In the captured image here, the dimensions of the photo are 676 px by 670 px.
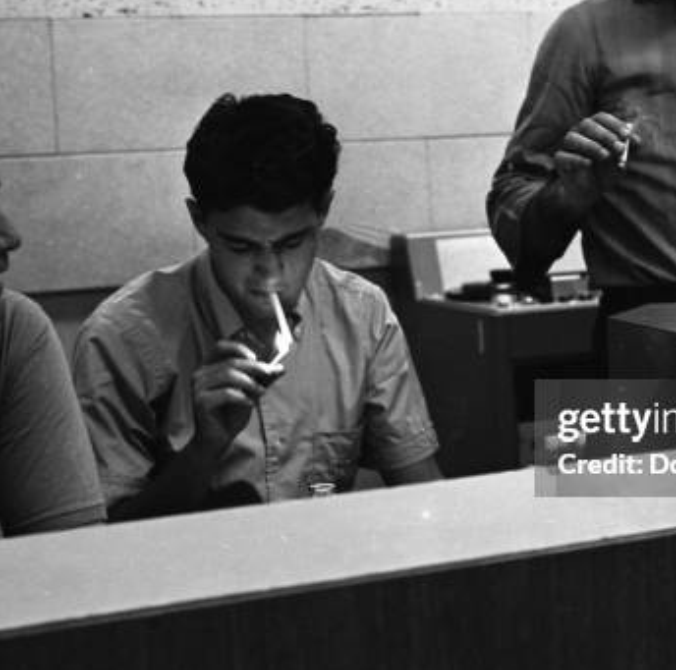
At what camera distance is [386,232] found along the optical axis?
4212 mm

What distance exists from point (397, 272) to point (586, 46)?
1.92 meters

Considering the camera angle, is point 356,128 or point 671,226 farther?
point 356,128

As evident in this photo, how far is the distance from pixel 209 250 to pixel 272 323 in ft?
0.48

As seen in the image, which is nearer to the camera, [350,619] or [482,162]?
[350,619]

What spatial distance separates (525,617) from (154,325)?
1.41m

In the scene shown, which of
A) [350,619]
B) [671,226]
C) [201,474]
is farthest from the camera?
[671,226]

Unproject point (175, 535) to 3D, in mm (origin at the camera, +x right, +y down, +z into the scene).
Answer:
(-72, 90, 685)

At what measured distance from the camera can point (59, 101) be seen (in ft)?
12.9

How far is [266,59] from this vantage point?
4.08 metres

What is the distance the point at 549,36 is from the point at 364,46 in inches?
76.0

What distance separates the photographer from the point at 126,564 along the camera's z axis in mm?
647

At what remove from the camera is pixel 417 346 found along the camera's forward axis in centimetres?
398

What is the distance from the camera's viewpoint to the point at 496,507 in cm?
72

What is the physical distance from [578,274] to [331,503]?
3.34 meters

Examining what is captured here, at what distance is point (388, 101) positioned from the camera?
420 centimetres

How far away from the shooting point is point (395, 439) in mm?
2092

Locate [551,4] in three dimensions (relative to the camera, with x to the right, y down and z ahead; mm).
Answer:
(624, -967, 4313)

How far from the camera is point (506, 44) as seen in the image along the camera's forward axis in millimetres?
4293

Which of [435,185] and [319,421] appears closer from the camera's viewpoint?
[319,421]

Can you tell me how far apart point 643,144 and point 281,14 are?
6.85 feet

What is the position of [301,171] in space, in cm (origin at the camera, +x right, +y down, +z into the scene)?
(-5, -22, 201)

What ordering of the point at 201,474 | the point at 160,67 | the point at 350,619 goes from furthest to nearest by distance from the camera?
1. the point at 160,67
2. the point at 201,474
3. the point at 350,619
